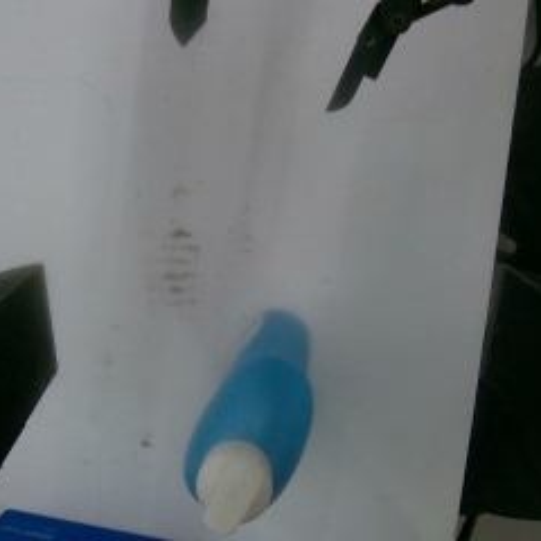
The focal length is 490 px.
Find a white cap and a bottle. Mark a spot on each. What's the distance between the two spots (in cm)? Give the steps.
White cap: pixel (233, 479), depth ~ 20.4 cm
Bottle: pixel (249, 436), depth ~ 22.1 cm
Offset in the image plane ~ 1.4 cm
Depth offset = 22.1 - 20.4 = 1.7 cm
Straight-line distance = sqrt(offset in the image plane**2 + depth offset**2) = sqrt(1.4**2 + 1.7**2) = 2.2 cm
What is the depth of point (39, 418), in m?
0.428
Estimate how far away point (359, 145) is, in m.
0.365
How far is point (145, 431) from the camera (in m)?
0.415
